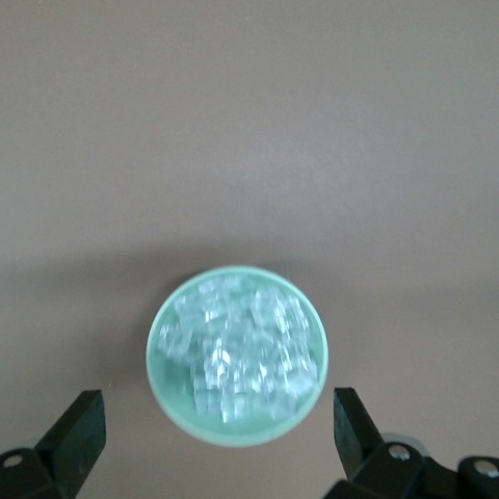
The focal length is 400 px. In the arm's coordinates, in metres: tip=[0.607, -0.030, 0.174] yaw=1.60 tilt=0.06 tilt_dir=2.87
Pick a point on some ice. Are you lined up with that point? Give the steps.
Ice: at (240, 350)
Spot straight below the gripper: (226, 318)
Gap right in the picture ≈ 0.010 m
Gap up in the picture ≈ -0.026 m
Picture right, in the arm's axes = (cos(yaw), sin(yaw)) = (cos(1.60), sin(1.60)) = (-0.029, 1.000)
Picture up, in the arm's axes = (-sin(yaw), cos(yaw)) = (-1.000, -0.029)
Move = gap right * picture right + gap up * picture up = 0.010 * (-0.029, 1.000) + (-0.026) * (-1.000, -0.029) = (0.026, 0.011) m
Goal = tip + move = (0.607, -0.030) + (0.026, 0.011) = (0.633, -0.019) m
Length of the move = sqrt(0.026^2 + 0.011^2) = 0.028 m
Lined up (within 0.02 m)? 0.028 >= 0.02, so no
